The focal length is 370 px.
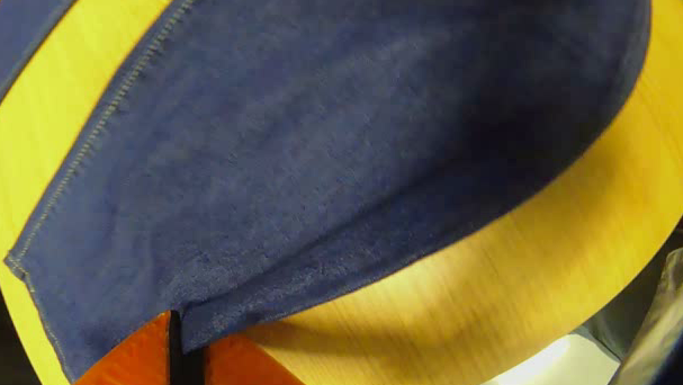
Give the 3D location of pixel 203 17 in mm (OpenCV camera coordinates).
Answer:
(-63, -103, 155)

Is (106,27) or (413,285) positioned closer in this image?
(413,285)

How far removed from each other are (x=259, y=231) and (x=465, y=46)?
0.387 ft

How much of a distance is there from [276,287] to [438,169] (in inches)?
3.00

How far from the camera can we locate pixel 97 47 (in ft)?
0.606

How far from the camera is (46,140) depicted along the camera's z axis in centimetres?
19.1

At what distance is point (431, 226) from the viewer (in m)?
0.122

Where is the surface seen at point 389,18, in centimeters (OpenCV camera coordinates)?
(2.7, -7.9, 13.5)

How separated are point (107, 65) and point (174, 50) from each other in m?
0.066

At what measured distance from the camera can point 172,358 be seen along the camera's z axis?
0.314 feet

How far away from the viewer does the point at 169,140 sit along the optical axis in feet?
0.509

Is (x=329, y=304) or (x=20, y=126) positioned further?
(x=20, y=126)

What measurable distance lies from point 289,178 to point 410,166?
4.7cm

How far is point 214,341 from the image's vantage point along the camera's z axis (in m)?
0.113

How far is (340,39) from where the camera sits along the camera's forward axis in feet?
0.459

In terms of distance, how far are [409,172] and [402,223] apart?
20mm

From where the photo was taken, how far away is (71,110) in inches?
7.32

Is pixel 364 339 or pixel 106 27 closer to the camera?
pixel 364 339

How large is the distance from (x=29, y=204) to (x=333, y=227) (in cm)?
22.9

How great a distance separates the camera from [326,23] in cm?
14.2

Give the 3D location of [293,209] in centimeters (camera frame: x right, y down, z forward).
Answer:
(-1.9, 0.8, 13.9)
